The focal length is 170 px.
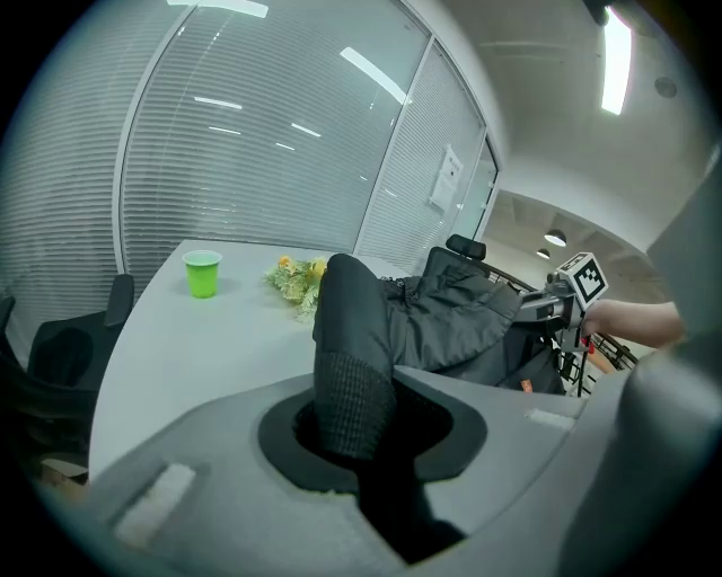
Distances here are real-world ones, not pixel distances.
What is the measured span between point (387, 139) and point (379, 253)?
66.9 centimetres

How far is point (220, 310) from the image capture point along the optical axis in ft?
0.836

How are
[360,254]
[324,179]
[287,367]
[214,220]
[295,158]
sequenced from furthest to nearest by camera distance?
[360,254] → [324,179] → [295,158] → [214,220] → [287,367]

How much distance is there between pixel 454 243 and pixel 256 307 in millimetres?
1521

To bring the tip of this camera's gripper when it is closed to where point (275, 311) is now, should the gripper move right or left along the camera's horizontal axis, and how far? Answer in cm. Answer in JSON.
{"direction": "left", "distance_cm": 17.9}

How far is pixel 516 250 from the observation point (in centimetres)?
259.0

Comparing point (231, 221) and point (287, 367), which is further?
point (231, 221)

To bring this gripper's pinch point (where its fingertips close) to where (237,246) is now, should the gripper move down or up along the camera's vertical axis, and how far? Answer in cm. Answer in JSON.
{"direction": "up", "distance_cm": 20.3}

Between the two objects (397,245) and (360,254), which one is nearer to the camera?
(360,254)

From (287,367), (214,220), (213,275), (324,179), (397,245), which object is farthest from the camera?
(397,245)

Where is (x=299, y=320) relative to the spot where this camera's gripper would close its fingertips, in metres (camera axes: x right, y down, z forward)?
(-0.130, 0.012, 0.201)

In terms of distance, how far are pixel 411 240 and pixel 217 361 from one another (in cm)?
128.8

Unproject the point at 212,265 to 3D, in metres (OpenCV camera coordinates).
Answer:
(-0.271, -0.038, 0.246)

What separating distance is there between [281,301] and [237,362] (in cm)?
17.3

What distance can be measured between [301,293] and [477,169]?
2231 mm

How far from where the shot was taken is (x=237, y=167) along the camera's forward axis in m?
0.451

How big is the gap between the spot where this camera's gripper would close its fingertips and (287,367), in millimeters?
165

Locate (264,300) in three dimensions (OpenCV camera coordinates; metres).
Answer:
(-0.208, 0.029, 0.329)

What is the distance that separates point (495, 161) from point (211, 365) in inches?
117.90

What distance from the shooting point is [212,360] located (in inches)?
6.82

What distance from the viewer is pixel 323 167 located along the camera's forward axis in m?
0.635

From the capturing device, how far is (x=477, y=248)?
1.260 m

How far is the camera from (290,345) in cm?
25.2

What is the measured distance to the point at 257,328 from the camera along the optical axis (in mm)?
256

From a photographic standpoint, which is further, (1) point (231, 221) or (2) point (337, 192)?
(2) point (337, 192)

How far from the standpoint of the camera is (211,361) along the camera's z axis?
171mm

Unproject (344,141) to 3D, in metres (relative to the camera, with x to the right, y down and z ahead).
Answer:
(-0.084, -0.649, 0.621)
